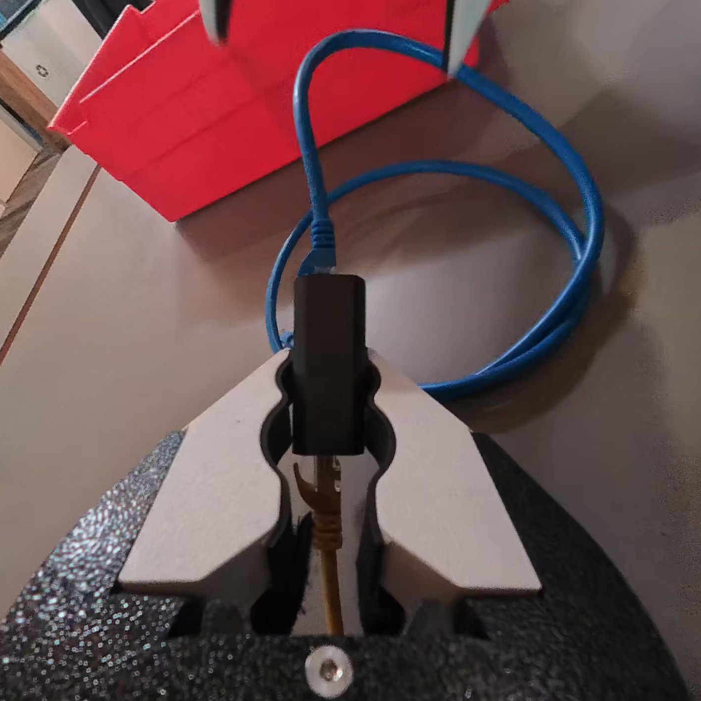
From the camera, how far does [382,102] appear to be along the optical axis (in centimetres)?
28.9

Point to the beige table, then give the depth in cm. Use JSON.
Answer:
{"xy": [105, 329], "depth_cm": 32.1}

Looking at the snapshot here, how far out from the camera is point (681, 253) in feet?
0.526

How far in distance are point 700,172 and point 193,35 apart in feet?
0.856

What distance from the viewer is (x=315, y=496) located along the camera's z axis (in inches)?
4.37

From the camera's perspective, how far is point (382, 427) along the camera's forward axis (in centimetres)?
9.9

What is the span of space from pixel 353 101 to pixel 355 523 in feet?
0.874

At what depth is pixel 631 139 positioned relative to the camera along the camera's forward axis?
199mm

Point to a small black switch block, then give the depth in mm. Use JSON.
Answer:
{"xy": [328, 309], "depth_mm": 112}

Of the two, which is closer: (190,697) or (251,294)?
(190,697)

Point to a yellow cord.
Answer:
(330, 577)

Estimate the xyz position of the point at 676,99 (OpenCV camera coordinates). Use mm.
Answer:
(142, -107, 201)

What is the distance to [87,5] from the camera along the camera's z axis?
162.2 centimetres

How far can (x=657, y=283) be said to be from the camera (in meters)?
0.157

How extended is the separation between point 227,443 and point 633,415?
0.129 m

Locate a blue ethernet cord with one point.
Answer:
[591,226]

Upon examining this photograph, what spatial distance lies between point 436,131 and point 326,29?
0.277 ft

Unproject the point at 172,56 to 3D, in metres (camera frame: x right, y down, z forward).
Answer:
(-0.108, -0.171, 0.252)

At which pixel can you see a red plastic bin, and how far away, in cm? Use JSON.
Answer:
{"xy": [208, 123], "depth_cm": 28.7}

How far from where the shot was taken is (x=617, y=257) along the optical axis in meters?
0.170

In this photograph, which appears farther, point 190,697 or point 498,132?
point 498,132
